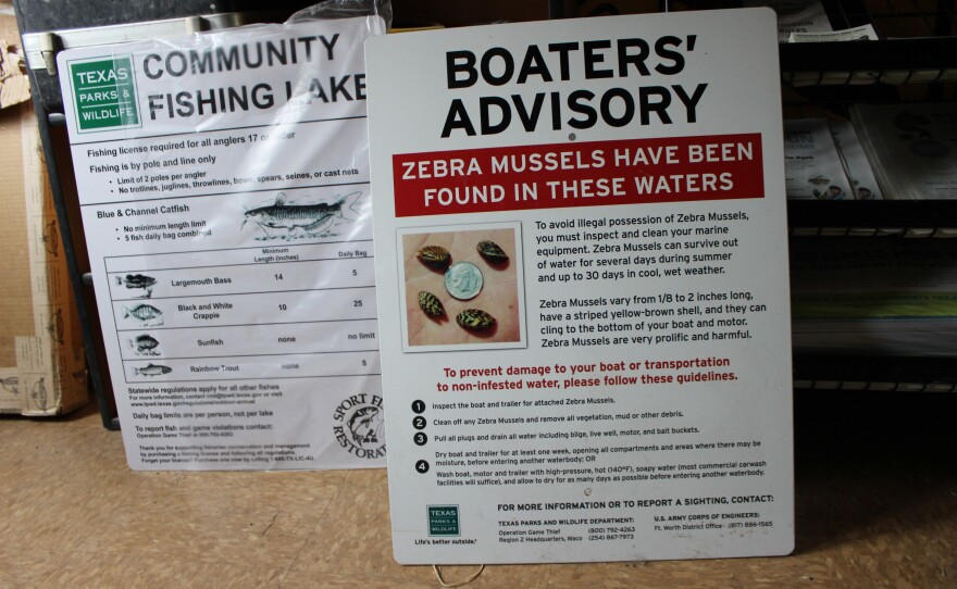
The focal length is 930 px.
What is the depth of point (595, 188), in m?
1.034
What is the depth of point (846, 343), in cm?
113.5
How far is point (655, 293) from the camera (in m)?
1.037
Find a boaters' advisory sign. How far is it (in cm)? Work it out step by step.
Location: (584, 287)
Edges: (575, 22), (593, 556)
Apparent size = sqrt((593 - 575)^2 + (556 - 22)^2) = 534 px
Actual size ≈ 60.0 cm
Distance = focal length * actual size / apparent size = 930 * 60.0 / 534 = 104.5 cm
